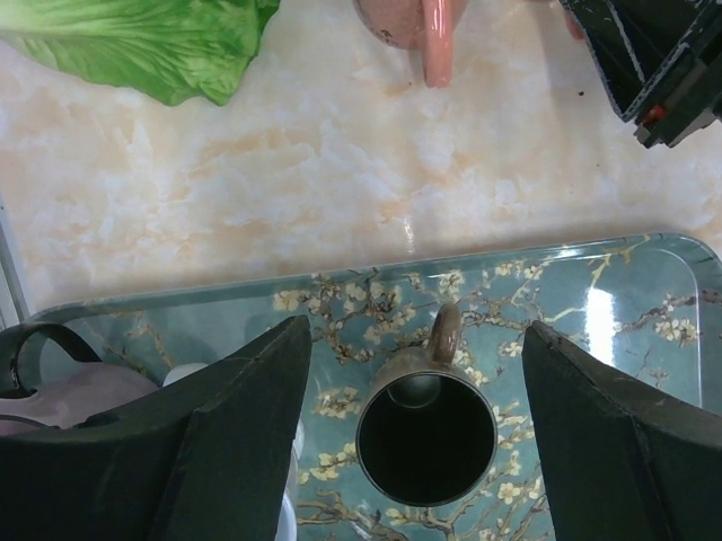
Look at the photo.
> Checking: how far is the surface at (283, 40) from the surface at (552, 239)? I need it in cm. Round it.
20 centimeters.
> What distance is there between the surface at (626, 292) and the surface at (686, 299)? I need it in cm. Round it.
4 centimeters.
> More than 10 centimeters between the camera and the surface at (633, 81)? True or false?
True.
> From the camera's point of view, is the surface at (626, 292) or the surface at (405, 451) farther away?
The surface at (626, 292).
